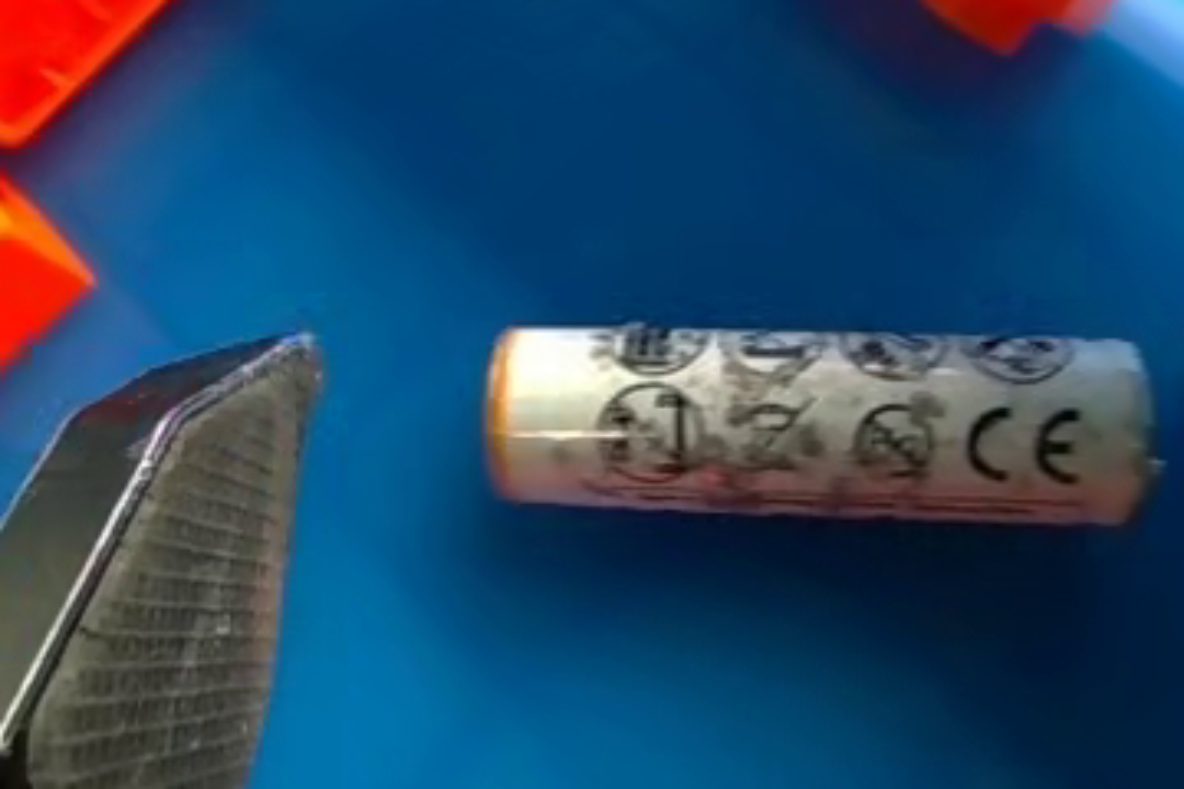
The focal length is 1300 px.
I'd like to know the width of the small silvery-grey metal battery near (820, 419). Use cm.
1.5 cm.

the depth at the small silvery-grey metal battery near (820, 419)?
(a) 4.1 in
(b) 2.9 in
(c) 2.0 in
(a)

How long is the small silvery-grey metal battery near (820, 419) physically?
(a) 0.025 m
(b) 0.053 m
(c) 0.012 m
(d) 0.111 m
(b)

